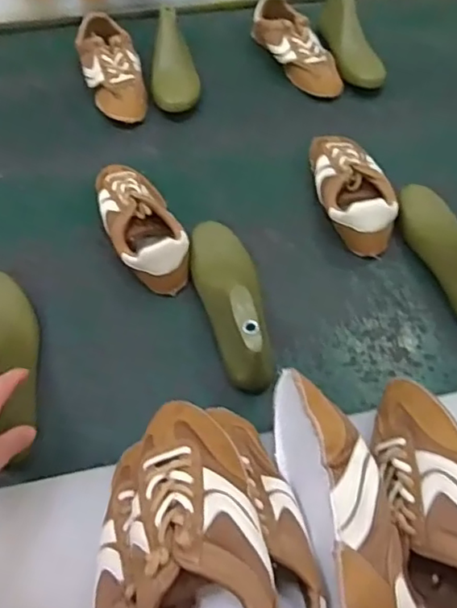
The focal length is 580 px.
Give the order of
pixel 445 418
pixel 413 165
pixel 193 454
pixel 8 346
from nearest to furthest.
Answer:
pixel 193 454 → pixel 445 418 → pixel 8 346 → pixel 413 165

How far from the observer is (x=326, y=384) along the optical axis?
0.642 metres

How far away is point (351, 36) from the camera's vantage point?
97.0 centimetres

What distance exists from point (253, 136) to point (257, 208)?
0.164m

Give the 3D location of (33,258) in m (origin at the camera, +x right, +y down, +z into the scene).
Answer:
(-0.245, -0.056, 0.733)

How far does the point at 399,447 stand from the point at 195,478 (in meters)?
0.186

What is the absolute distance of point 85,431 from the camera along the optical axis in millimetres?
626

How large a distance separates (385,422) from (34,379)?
36.2 centimetres

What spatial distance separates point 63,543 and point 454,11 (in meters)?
1.127

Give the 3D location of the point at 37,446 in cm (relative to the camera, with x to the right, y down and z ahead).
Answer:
(-19.5, 14.6, 59.7)

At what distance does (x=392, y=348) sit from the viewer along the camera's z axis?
0.676 metres

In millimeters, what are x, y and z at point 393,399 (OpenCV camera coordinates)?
(150, 87, 529)

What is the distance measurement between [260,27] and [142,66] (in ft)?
0.701

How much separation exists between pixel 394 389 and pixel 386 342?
146mm

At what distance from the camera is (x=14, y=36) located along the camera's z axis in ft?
3.321

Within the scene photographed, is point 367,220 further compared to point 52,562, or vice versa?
point 367,220

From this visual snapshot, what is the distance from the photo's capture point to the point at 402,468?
489 millimetres

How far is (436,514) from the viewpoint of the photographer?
0.457m

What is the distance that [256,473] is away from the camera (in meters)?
0.502

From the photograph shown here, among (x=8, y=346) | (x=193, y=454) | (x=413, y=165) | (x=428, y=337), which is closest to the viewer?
(x=193, y=454)

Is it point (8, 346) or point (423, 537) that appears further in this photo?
point (8, 346)

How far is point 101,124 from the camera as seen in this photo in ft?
2.917

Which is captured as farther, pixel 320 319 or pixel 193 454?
pixel 320 319
